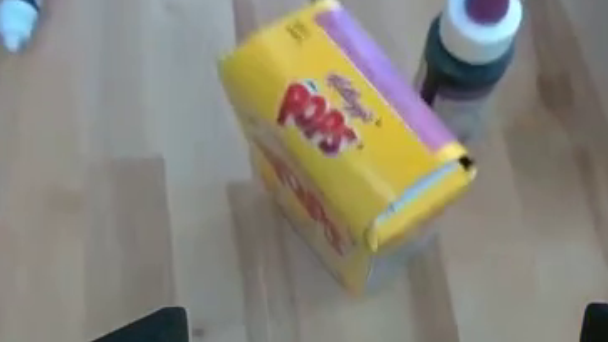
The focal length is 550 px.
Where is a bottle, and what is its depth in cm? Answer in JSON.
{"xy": [468, 55], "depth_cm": 20.0}
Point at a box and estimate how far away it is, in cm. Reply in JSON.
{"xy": [363, 167], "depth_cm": 14.5}
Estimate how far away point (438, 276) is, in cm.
26.7
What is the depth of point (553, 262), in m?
0.27
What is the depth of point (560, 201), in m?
0.28
